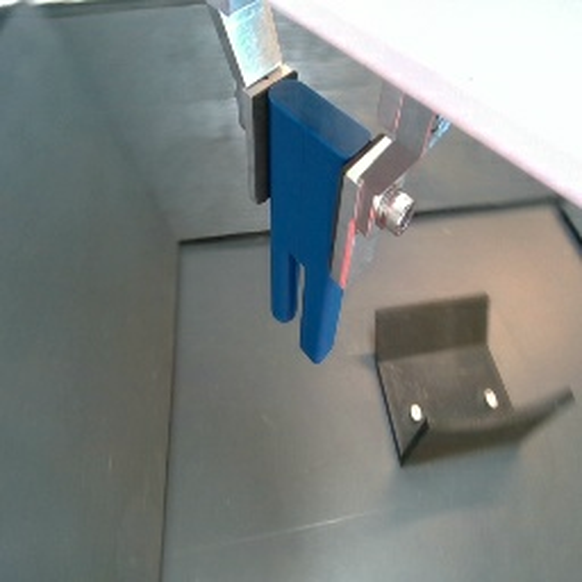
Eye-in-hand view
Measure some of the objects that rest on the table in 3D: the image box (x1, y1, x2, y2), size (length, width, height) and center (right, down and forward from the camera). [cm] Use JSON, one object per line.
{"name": "black metal bracket", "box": [375, 296, 573, 464], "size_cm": [12.0, 10.7, 6.9], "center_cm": [15.0, 5.4, 32.9]}

